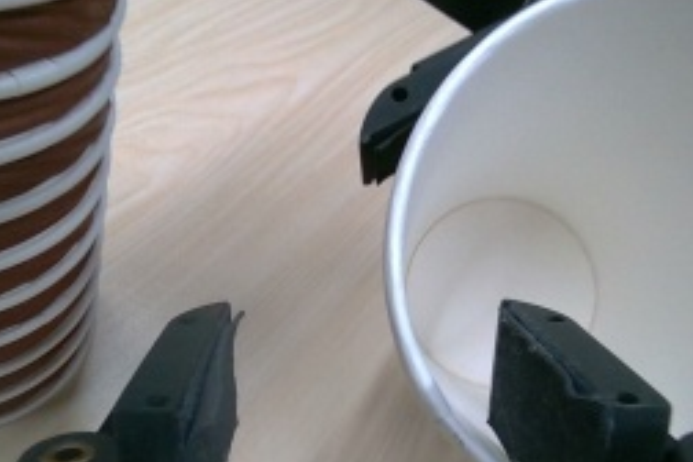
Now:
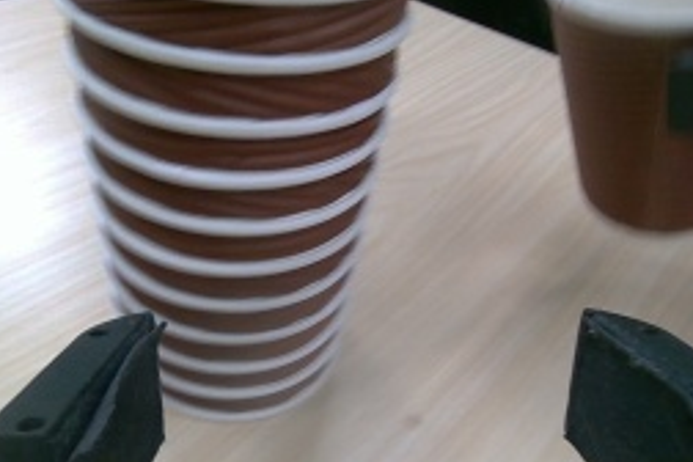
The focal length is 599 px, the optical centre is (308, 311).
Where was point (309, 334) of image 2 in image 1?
[27, 341]
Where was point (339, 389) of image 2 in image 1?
[88, 387]
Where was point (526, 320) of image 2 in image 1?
[320, 297]
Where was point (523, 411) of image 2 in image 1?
[303, 406]
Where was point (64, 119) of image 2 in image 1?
out of view
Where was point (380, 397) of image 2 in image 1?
hidden
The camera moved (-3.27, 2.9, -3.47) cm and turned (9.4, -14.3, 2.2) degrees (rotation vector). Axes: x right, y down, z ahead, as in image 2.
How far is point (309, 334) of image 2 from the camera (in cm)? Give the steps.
In image 1: (27, 341)
Lens distortion: small
Corrected for the turn = (27, 341) rotated by (-9.4, 14.3, -2.2) degrees = (193, 443)
Disparity in x = 193 - 309 = -116 px
Pixels from centre = 193 - 308 = -115 px
Depth = (focal length × move right - pixels from centre × move ahead) / disparity = (599 × (-3.27) - (-115) × (-3.47)) / (-116) = (-1958.73 - 399.05) / (-116) = -2357.78 / (-116) = 20.3 cm
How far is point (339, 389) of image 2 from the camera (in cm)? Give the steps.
In image 1: (88, 387)
Lens distortion: small
Corrected for the turn = (88, 387) rotated by (-9.4, 14.3, -2.2) degrees = (247, 488)
Disparity in y = 488 - 389 = 99 px
Pixels from centre = 488 - 311 = 177 px
Depth = (focal length × move down - pixels from centre × move ahead) / disparity = (599 × 2.9 - 177 × (-3.47)) / 99 = (1737.1 - (-614.19)) / 99 = 2351.29 / 99 = 23.8 cm
